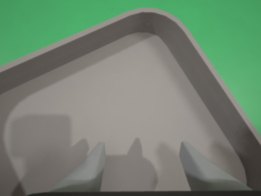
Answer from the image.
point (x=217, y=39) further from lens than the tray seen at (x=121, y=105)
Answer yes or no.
Yes
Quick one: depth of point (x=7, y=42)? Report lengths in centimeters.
It's about 20.9 cm away.
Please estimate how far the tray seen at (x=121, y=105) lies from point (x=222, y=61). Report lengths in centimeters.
~17.6 cm
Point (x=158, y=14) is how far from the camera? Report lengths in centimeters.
Approximately 19.2 cm.
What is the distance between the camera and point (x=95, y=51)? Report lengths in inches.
Around 8.5 in.
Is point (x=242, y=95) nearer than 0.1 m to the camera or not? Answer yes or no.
No
